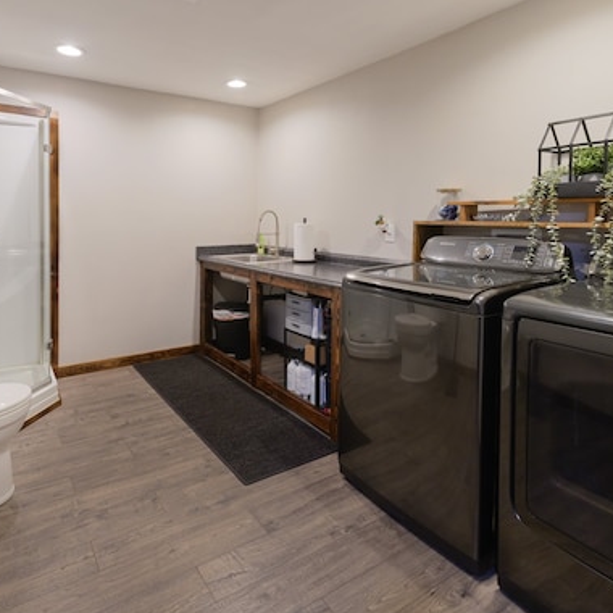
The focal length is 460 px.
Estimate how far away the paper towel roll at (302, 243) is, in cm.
358.6
